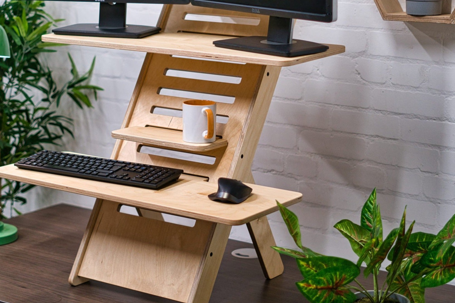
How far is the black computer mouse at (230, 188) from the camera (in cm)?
177.7
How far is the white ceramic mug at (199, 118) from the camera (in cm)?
189.7
